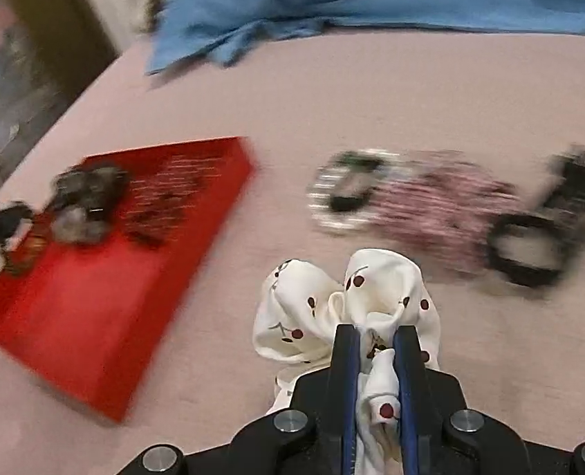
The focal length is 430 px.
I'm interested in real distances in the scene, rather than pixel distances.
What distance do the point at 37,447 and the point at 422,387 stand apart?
12.00 inches

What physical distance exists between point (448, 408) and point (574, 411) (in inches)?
4.84

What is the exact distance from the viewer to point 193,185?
0.33 m

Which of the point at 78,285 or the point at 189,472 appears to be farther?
the point at 78,285

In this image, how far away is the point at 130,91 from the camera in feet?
2.20

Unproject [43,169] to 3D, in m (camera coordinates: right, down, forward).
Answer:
(-0.421, -0.106, 0.616)

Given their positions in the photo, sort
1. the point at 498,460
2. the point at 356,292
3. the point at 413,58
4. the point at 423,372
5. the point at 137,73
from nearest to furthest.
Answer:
the point at 498,460, the point at 423,372, the point at 356,292, the point at 413,58, the point at 137,73

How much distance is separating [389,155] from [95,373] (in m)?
0.27

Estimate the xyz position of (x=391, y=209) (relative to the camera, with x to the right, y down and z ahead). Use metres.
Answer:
(0.058, -0.016, 0.247)

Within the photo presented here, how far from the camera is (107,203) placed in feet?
1.21

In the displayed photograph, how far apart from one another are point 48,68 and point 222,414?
1.22 meters

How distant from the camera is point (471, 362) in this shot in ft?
0.62

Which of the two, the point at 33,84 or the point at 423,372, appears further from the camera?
the point at 33,84

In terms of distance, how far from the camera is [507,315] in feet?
0.64

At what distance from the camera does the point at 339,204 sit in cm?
29.4

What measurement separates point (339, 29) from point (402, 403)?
1.800 feet

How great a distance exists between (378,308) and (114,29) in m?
1.39

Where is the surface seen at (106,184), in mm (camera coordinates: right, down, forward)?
(-177, -47, 372)

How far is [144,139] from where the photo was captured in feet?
1.67

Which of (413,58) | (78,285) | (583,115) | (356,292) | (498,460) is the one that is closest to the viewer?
(498,460)

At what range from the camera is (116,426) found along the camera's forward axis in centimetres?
23.8

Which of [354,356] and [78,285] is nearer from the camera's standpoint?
[354,356]

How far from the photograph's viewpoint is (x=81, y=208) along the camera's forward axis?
1.216 ft
